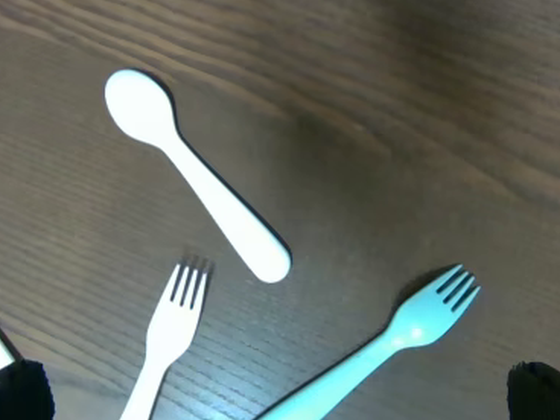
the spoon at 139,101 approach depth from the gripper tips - 0.225 metres
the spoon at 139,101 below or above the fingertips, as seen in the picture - Above
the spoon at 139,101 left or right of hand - Left
